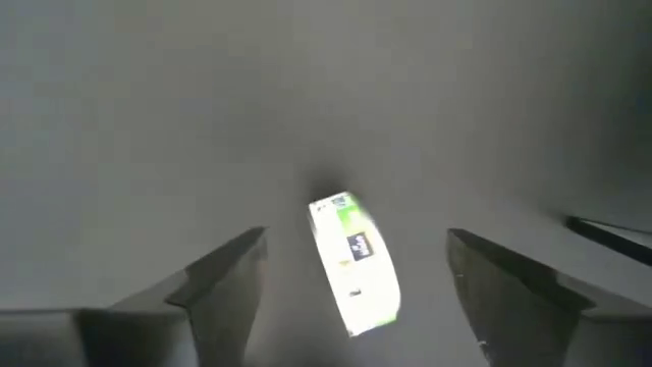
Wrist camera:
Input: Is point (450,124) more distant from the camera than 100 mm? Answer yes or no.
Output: yes
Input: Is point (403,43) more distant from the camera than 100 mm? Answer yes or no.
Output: yes
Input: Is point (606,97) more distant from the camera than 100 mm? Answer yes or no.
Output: yes
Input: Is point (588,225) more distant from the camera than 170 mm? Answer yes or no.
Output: yes
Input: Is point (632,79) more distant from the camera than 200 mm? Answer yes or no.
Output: yes
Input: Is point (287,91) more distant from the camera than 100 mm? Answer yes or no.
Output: yes
